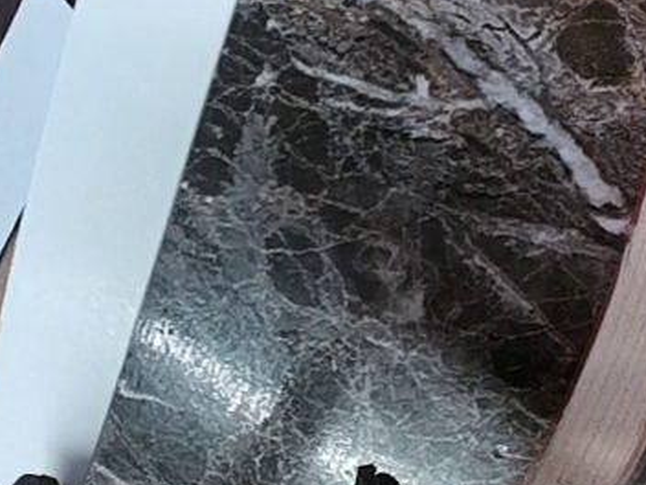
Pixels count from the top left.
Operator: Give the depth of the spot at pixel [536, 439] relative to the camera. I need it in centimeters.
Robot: I'd say 13cm.
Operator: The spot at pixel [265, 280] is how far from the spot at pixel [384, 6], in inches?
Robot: Best guess: 3in.
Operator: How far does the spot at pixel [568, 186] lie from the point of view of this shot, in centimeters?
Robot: Approximately 12cm.
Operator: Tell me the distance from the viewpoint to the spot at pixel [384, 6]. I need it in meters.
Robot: Approximately 0.14m.
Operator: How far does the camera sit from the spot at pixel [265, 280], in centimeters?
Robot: Its depth is about 15cm.
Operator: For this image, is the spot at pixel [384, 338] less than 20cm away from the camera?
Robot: Yes.
